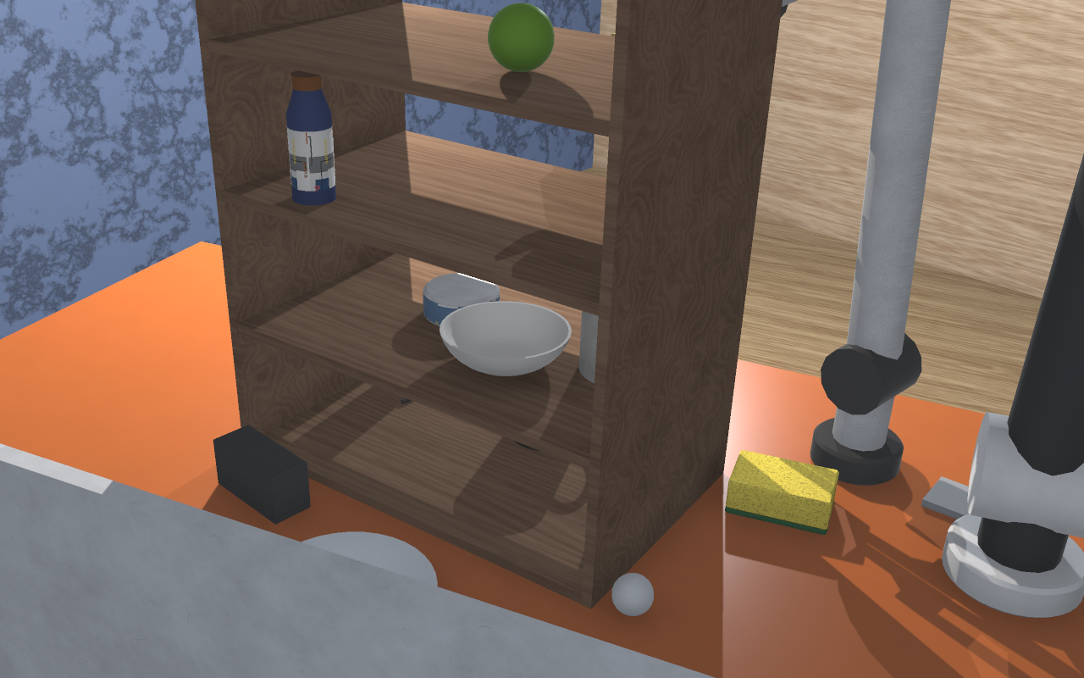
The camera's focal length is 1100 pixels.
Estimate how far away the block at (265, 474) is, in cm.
120.5
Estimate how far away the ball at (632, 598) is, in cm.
99.5
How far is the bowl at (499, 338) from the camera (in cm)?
113.5
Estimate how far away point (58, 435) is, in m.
1.289
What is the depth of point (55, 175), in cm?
317.1
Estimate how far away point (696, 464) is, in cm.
117.8
